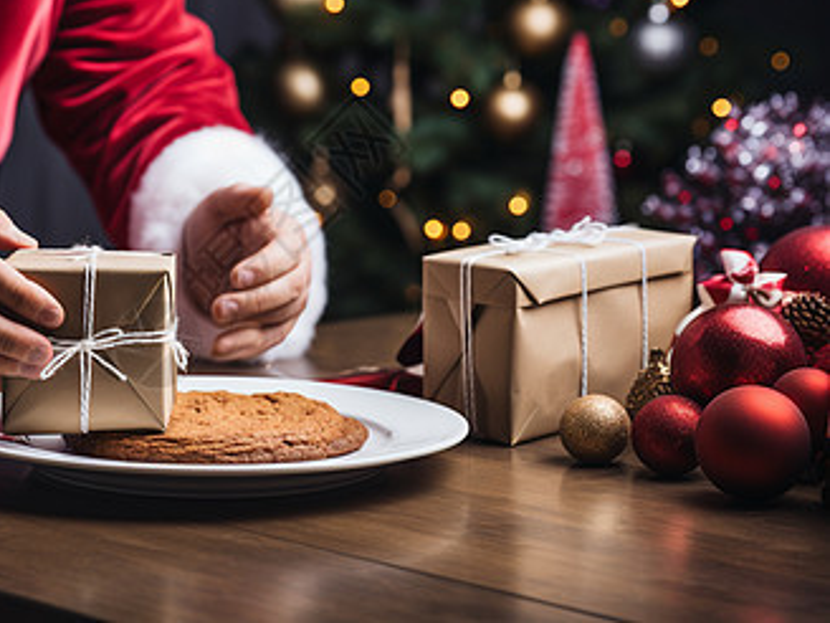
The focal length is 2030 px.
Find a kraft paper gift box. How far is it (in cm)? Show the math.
Location: (547, 325)
Opposite edges: (426, 371), (692, 272)
Apparent size = √((692 − 426)² + (371 − 272)²) = 284 px
Physical size ≈ 16.6 cm
Depth = focal length × physical size / apparent size = 2030 × 16.6 / 284 = 118.7 cm
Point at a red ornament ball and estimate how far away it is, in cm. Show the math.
Location: (732, 350)
Opposite edges: (671, 365), (798, 335)
Apparent size = √((798 − 671)² + (365 − 335)²) = 130 px
Physical size ≈ 7.1 cm
Depth = focal length × physical size / apparent size = 2030 × 7.1 / 130 = 110.9 cm
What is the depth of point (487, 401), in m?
1.179
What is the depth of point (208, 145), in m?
1.564
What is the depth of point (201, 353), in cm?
145.4
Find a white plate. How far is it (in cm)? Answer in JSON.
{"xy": [297, 477], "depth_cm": 103.6}
